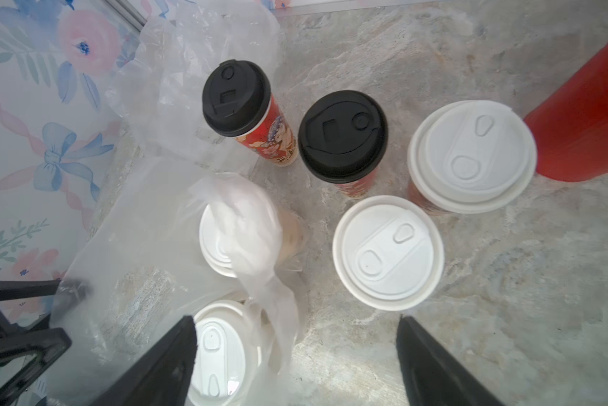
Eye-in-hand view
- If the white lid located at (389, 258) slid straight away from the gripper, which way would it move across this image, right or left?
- right
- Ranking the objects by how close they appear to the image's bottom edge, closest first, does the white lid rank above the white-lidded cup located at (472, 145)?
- yes
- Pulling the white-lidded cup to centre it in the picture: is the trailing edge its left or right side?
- right
